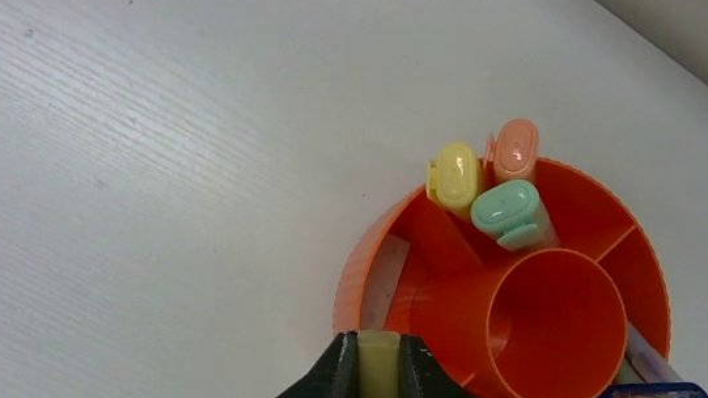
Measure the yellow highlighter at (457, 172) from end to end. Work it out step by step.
Real size ~ 2.2 cm
Opposite edges: (441, 206), (470, 148)
Size in the image = sqrt((470 - 441)**2 + (206 - 148)**2) = 65 px
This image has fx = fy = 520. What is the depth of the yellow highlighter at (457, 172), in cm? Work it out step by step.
Depth = focal length * real size / size in the image = 520 * 2.2 / 65 = 17.6 cm
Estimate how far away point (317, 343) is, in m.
0.29
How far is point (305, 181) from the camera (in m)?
0.29
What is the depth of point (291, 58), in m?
0.29
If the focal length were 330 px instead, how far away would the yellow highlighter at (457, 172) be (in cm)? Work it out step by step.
Depth = focal length * real size / size in the image = 330 * 2.2 / 65 = 11.2 cm
